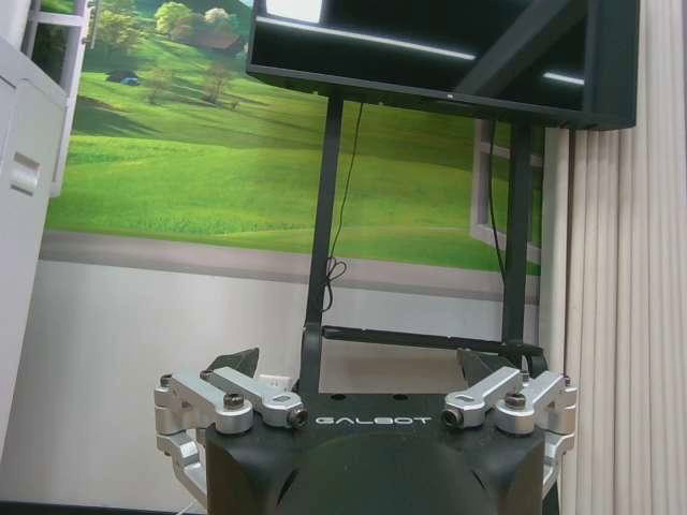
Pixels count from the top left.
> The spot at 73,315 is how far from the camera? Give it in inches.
43.9 in or so.
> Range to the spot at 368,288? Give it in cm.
Maybe 117.1 cm.
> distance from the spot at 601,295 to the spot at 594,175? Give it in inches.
Approximately 12.5 in.
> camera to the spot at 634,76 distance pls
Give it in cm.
Depth: 103.5 cm.
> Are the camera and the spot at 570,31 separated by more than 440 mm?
Yep.
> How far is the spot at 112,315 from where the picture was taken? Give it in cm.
It's about 112.1 cm away.
